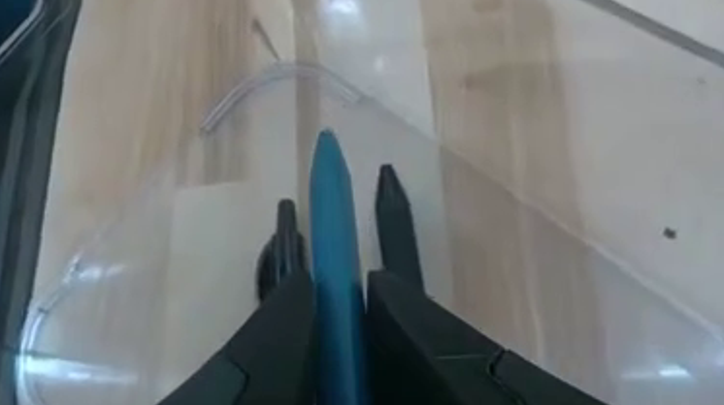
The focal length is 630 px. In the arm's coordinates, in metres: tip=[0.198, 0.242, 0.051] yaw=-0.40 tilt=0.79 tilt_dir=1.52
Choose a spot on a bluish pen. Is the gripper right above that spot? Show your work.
Bluish pen: pixel (332, 260)
Going straight down, the gripper lands at: (341, 290)
Offset right in the picture ≈ 0.001 m
Offset up in the picture ≈ 0.004 m
Picture right, in the arm's axes = (cos(yaw), sin(yaw)) = (cos(-0.40), sin(-0.40)) = (0.921, -0.389)
Picture up, in the arm's axes = (-sin(yaw), cos(yaw)) = (0.389, 0.921)
Move = offset right × picture right + offset up × picture up = 0.001 × (0.921, -0.389) + 0.004 × (0.389, 0.921) = (0.002, 0.003) m
New position = tip + move = (0.198, 0.242) + (0.002, 0.003) = (0.200, 0.245) m
Distance to move = √(0.002² + 0.003²) = 0.004 m
Lined up (within 0.02 m)? 0.004 < 0.02, so yes
